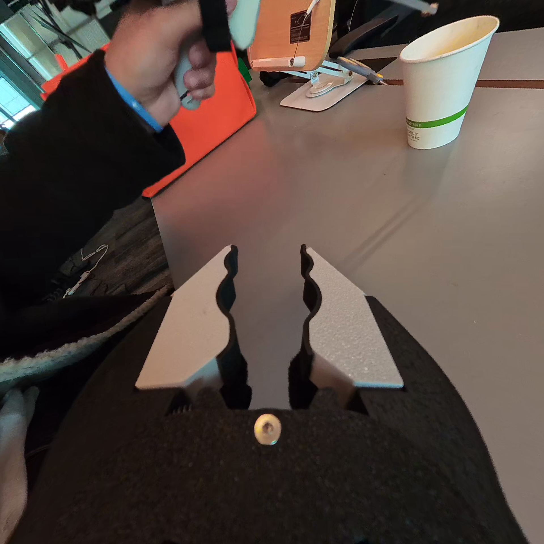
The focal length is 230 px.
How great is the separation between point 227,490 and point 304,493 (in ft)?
0.05

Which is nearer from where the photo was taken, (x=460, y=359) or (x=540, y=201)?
(x=460, y=359)

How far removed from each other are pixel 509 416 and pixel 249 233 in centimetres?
33.7

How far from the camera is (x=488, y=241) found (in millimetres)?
221

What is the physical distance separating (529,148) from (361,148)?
20.6 cm

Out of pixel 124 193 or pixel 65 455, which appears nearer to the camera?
pixel 65 455

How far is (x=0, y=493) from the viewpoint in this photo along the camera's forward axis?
198 mm

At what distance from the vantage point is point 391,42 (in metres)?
1.02

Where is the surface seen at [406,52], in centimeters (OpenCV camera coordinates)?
(16.8, -27.4, 28.5)

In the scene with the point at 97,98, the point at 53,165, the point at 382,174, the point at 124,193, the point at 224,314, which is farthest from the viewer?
the point at 382,174

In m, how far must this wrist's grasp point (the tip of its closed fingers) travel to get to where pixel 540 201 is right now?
0.28

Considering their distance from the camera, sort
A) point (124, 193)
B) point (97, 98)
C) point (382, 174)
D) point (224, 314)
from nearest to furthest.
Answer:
1. point (224, 314)
2. point (97, 98)
3. point (124, 193)
4. point (382, 174)

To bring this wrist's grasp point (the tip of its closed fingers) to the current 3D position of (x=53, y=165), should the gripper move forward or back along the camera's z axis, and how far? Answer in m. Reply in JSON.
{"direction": "forward", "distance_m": 0.091}

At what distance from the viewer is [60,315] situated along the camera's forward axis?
0.30m

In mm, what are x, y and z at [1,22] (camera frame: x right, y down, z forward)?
(-5338, -4919, 4505)

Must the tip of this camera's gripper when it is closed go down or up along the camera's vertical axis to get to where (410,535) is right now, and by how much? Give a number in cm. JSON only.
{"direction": "down", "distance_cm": 5.8}

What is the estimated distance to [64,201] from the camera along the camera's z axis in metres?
0.27

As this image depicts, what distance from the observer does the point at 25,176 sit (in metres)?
0.24

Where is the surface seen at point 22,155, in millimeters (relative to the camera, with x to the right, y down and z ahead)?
(-257, -120, 235)

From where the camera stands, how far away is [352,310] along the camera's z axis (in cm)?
8.6

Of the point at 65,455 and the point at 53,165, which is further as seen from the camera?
the point at 53,165

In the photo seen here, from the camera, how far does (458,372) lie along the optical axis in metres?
0.17

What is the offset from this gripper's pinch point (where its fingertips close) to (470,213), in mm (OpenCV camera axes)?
(215, -48, 93)

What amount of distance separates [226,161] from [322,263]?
0.57 meters

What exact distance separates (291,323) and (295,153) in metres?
0.37

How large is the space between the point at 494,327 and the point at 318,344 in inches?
7.72

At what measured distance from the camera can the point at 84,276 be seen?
6.421ft
